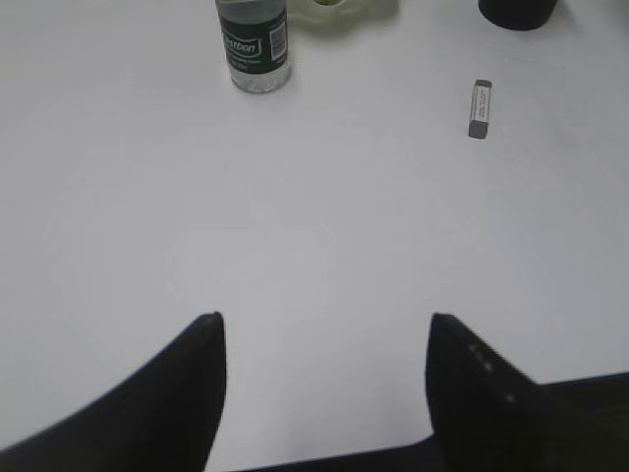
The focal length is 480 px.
Is the bottle @ column 252, row 24 leftward or rightward of the gripper? left
tcp to the bottle @ column 252, row 24 along the approach axis, how far
I need it in centimetres. Just the number. 32.9
How much should the hand move up or down, in its own frame, to line up with the bottle @ column 252, row 24, in centimetres? Just the number. Positive means down. -8.2
